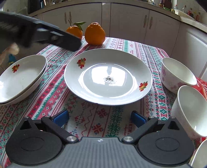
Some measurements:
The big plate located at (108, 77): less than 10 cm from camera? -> No.
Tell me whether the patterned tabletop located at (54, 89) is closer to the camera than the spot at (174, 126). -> No.
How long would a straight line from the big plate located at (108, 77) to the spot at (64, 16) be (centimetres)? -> My estimate is 104.7 cm.
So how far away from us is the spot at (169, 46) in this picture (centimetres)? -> Approximately 79.7 cm.
